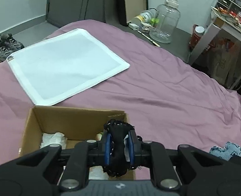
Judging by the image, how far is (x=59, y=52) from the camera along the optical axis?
18.27 inches

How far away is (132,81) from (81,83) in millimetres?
139

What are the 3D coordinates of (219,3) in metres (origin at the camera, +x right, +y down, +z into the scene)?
(0.511, -0.482, 0.658)

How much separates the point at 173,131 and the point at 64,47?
39.3cm

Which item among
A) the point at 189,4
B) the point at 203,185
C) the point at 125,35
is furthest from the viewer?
the point at 189,4

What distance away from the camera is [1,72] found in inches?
14.45

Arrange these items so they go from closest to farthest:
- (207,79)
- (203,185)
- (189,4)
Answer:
(203,185)
(207,79)
(189,4)

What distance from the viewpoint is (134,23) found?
80.0 centimetres

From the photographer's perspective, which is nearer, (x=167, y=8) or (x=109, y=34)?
(x=109, y=34)

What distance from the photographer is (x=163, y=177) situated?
0.07 m

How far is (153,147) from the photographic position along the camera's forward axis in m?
0.10

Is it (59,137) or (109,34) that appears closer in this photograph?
(59,137)

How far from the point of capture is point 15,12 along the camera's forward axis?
110.6 cm

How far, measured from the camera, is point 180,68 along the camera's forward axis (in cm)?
55.6

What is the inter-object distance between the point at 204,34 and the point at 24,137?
0.69 metres

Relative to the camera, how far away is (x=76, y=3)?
123.6 cm

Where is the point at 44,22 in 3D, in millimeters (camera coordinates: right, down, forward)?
(-770, -761, 1461)

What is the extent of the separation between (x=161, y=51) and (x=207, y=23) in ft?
1.70

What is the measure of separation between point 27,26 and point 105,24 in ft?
3.56

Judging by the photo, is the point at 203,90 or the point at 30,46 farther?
the point at 203,90

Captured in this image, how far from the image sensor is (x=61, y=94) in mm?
366

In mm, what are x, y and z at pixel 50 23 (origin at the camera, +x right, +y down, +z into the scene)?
(-699, -737, 1472)

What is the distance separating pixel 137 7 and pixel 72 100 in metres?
0.74
